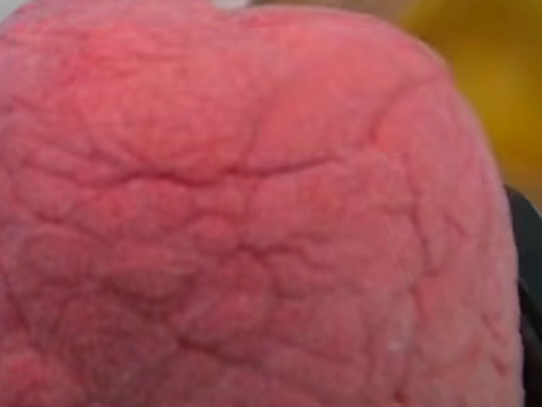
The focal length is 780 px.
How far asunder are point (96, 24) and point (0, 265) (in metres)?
0.02

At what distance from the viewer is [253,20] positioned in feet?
0.21

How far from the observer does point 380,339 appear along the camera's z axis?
0.185 feet

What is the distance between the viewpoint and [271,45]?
0.06m

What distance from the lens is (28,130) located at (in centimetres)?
5.4

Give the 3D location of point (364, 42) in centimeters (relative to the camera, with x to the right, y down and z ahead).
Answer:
(0.7, -1.3, 6.3)

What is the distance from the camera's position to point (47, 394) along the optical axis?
0.05 metres

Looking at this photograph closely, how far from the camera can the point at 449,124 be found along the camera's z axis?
6.4 cm

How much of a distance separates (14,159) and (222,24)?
2.0 centimetres

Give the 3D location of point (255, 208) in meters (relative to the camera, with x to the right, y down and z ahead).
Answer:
(-0.001, 0.000, 0.054)

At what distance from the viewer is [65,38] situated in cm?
5.7

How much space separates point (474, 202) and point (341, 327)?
0.02 m

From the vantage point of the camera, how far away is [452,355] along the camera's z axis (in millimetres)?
60

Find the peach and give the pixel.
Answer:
[206, 300]

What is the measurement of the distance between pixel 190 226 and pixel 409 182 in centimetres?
1.7
